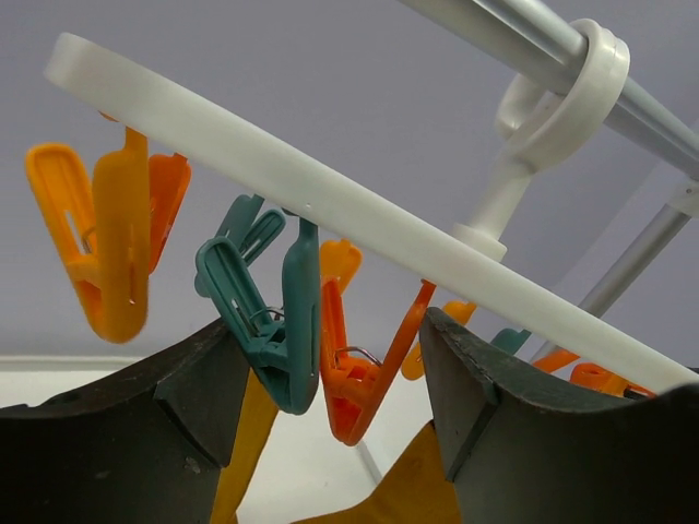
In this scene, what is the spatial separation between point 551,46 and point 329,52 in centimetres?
32.9

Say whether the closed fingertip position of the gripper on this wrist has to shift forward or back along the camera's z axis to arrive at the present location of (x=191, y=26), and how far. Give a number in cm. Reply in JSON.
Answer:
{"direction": "forward", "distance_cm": 21.6}

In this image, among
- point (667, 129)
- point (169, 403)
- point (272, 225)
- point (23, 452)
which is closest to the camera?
point (23, 452)

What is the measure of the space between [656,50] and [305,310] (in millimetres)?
743

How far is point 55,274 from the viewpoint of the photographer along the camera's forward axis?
466 millimetres

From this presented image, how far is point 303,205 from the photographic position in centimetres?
9.9

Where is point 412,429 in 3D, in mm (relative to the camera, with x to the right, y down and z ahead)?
(97, 261, 689)

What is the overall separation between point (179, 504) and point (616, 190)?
0.85m

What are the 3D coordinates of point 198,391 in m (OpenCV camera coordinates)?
(-0.036, 0.029, 0.099)

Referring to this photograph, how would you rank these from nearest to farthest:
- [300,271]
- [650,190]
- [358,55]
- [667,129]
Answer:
[300,271] → [667,129] → [358,55] → [650,190]

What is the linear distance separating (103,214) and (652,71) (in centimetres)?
78.5

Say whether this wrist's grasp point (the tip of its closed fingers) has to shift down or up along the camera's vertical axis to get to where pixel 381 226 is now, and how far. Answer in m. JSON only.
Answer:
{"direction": "up", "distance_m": 0.027}

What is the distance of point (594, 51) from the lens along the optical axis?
0.469 feet

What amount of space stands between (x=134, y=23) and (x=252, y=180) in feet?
1.15

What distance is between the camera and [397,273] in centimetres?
68.9

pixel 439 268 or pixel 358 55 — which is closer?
pixel 439 268

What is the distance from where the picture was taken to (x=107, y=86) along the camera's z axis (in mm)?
83

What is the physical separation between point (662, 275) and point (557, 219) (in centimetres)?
19.2

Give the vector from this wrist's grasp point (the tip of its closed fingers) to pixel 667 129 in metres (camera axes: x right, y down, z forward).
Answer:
(0.181, -0.093, 0.085)

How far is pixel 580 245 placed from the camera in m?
0.82

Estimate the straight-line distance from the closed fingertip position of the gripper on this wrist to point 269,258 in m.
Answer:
0.43

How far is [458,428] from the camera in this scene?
0.333 feet

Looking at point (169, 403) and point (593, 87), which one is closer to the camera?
point (169, 403)

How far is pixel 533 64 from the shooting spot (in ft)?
0.48

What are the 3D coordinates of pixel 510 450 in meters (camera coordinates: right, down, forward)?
(0.026, 0.029, 0.069)

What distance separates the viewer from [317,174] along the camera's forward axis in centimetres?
9.9

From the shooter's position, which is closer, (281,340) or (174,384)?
(174,384)
